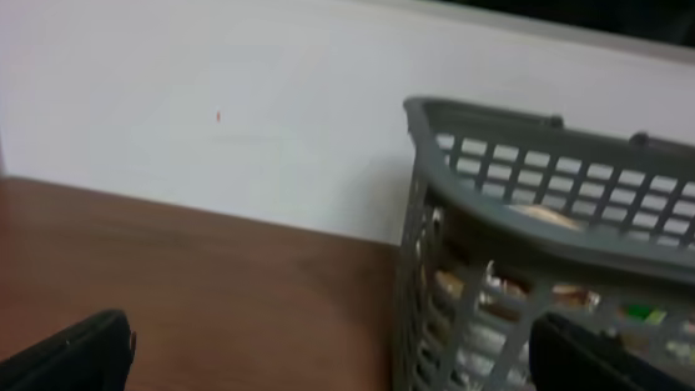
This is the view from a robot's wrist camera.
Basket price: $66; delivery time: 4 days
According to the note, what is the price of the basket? The basket's price is $66.
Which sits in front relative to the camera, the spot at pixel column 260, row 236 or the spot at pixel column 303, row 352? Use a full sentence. Of the spot at pixel column 260, row 236 and the spot at pixel column 303, row 352, nearest the camera position is the spot at pixel column 303, row 352.
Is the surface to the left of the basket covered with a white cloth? No, that surface is bare and brown.
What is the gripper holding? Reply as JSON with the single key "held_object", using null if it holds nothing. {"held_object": null}
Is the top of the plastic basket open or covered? Open at the top
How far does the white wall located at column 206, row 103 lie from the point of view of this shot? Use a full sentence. The white wall located at column 206, row 103 has a depth from the camera of 61 centimeters.
